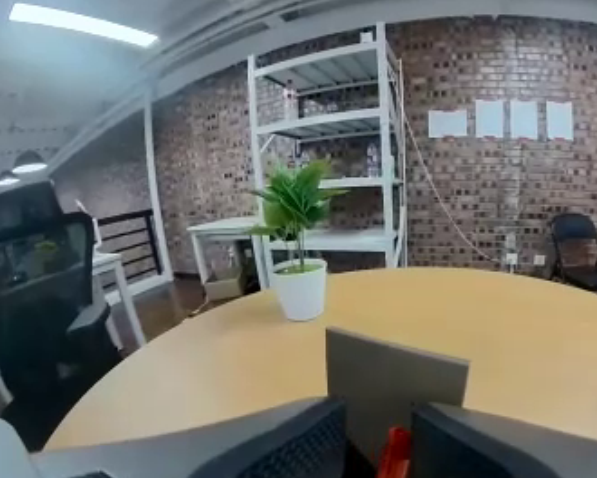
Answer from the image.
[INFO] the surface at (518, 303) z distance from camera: 0.41 m
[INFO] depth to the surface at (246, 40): 2.53 m
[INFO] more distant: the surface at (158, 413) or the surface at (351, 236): the surface at (351, 236)
